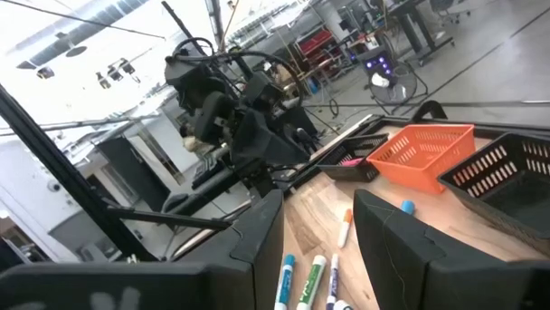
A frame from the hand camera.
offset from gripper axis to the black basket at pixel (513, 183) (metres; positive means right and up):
[0.26, -0.11]
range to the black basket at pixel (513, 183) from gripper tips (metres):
0.36
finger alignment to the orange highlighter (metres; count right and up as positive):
[0.08, -0.23]
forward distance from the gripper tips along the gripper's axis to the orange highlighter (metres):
0.32
